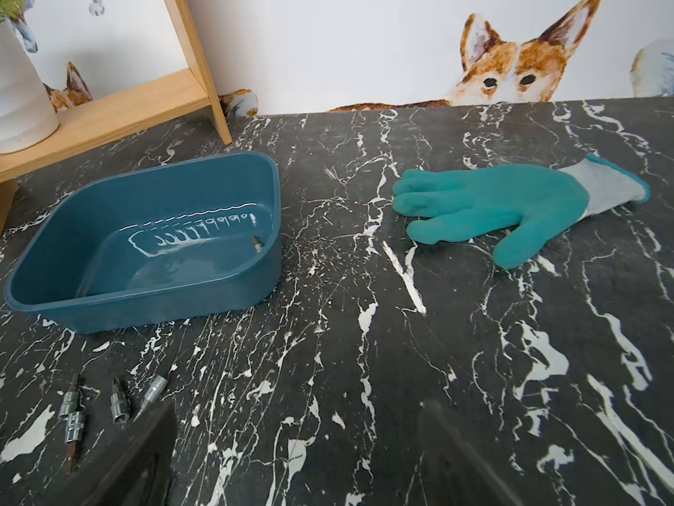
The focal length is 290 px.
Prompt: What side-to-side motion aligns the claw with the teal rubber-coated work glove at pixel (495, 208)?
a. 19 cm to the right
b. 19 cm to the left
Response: a

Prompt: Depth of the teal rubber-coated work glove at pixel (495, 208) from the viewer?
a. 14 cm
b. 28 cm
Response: b

